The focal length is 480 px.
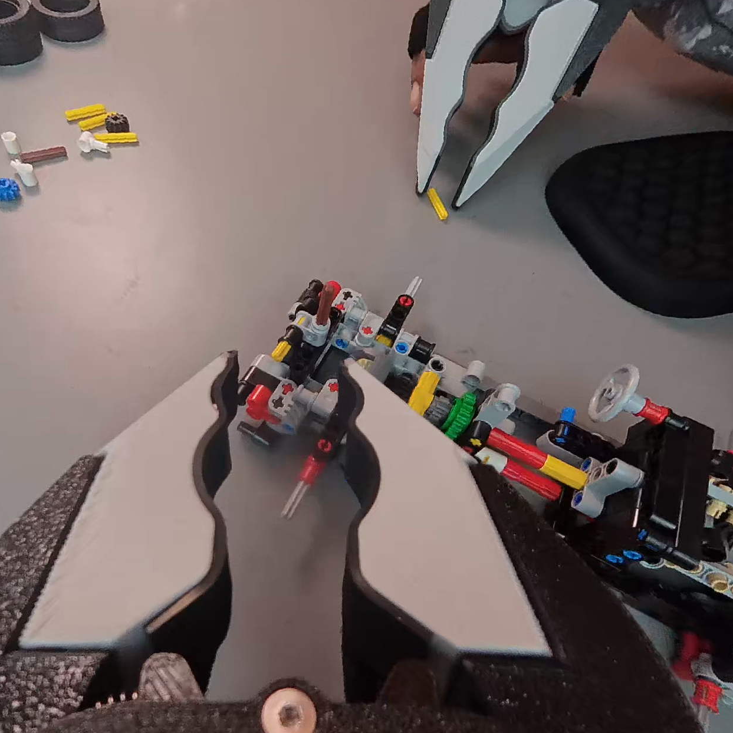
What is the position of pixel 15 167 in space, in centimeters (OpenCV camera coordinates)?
(-18.6, -10.5, 23.5)

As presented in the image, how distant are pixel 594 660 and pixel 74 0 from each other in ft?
1.469

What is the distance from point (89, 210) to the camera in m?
0.239

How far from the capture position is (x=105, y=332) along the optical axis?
204mm

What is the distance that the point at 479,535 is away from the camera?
3.16 inches

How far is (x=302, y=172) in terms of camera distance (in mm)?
293

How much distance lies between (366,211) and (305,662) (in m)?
0.233

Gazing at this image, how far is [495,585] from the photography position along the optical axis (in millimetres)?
72

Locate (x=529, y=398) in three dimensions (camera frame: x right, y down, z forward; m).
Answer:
(0.072, 0.017, 0.235)

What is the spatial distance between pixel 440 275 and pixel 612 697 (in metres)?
0.231

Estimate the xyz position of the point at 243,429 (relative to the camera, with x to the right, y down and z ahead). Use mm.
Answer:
(-52, 27, 189)

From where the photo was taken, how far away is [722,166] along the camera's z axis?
0.348m

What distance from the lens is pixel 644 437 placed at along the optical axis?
0.631ft

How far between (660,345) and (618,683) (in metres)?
0.255

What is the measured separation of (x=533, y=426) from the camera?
0.230m

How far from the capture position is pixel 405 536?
3.08 inches
